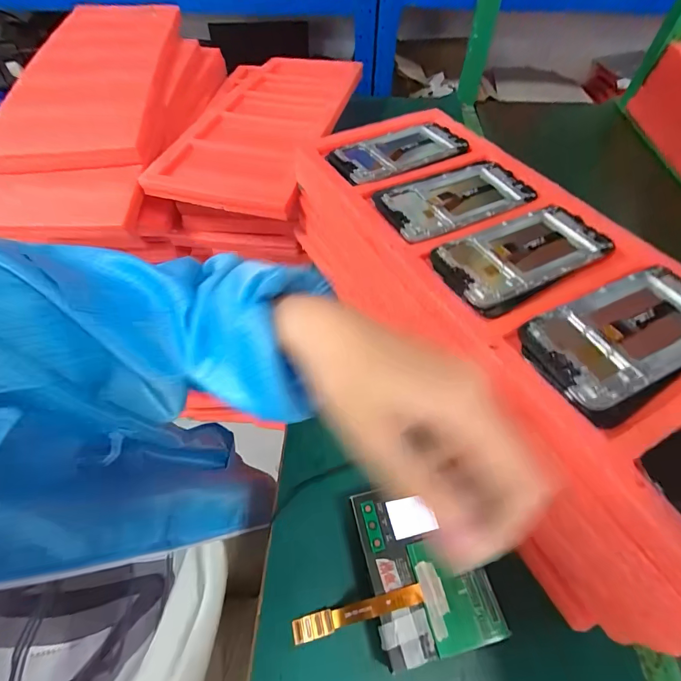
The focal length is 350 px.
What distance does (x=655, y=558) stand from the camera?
0.623 feet

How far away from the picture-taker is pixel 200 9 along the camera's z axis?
4.874 ft

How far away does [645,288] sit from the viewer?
280 millimetres

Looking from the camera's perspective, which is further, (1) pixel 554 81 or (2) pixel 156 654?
(1) pixel 554 81

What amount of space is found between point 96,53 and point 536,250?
878mm

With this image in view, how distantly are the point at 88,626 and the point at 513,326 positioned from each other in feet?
1.227

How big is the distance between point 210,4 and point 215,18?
6.3cm

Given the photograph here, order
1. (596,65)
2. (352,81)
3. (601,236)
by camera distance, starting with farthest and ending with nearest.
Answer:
(596,65) → (352,81) → (601,236)

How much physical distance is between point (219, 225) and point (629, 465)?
575 mm

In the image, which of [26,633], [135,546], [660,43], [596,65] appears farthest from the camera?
[596,65]

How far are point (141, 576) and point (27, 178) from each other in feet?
1.821

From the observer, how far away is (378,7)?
1205 millimetres

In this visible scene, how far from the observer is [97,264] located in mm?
287

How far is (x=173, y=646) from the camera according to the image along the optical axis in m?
0.368

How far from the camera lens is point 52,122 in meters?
0.552

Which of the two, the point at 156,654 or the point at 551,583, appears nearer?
the point at 551,583

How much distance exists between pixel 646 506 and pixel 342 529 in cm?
23.6

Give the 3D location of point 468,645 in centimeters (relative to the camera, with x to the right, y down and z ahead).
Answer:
(9.5, 22.8, 26.3)

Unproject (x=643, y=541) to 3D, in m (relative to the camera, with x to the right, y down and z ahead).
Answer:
(0.164, 0.109, 0.190)

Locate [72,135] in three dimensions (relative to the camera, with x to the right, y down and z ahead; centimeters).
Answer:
(-41.8, -32.0, 54.7)

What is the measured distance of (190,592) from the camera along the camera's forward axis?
15.59 inches

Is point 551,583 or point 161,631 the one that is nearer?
point 551,583

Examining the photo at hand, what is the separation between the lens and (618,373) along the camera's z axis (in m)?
0.236
